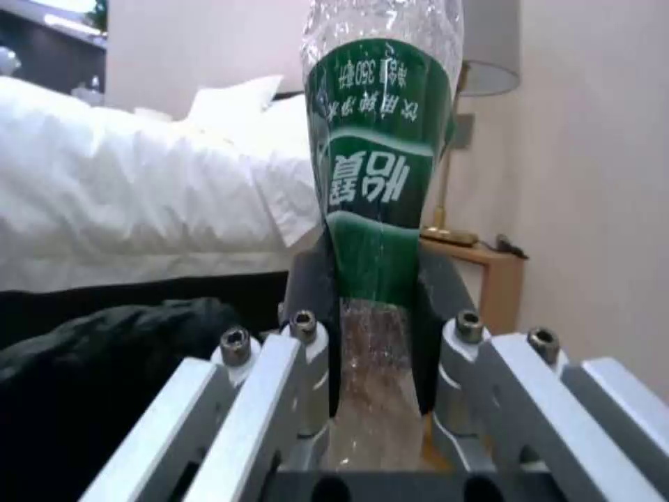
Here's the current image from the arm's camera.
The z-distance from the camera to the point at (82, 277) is 0.567 metres.
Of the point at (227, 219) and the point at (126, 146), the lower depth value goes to the point at (126, 146).
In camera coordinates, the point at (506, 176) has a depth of 1.106 metres.
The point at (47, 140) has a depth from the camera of 0.523 metres.
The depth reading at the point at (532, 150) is 1.059 metres.
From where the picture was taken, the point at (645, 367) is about 0.865 metres away.
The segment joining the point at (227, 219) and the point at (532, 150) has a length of 0.929 metres.
